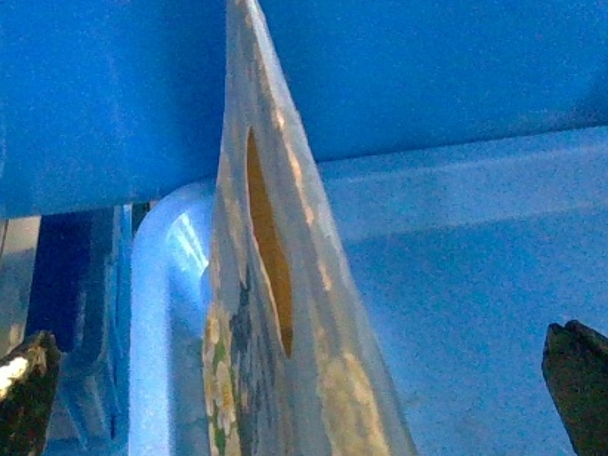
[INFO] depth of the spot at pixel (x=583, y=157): 11 inches
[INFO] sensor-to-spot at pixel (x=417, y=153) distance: 10 inches
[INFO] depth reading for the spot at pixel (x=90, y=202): 10 inches
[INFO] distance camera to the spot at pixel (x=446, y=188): 11 inches
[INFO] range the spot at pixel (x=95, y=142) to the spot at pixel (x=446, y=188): 6 inches
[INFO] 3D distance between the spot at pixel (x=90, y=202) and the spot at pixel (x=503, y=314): 7 inches
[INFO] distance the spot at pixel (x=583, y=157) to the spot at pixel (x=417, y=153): 3 inches
